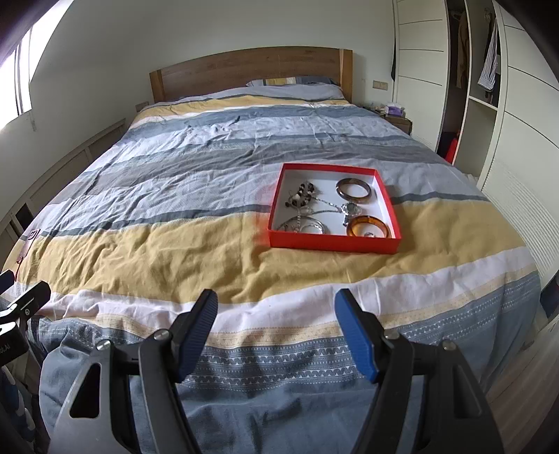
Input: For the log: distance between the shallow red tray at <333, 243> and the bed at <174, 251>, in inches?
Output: The actual distance between the shallow red tray at <333, 243> and the bed at <174, 251> is close to 9.6 inches.
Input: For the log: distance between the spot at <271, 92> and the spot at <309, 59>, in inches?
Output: The actual distance between the spot at <271, 92> and the spot at <309, 59> is close to 21.8 inches.
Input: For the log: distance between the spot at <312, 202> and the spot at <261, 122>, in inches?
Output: The actual distance between the spot at <312, 202> and the spot at <261, 122> is close to 27.0 inches.
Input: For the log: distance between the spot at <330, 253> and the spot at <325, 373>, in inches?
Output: The actual distance between the spot at <330, 253> and the spot at <325, 373> is close to 6.9 inches.
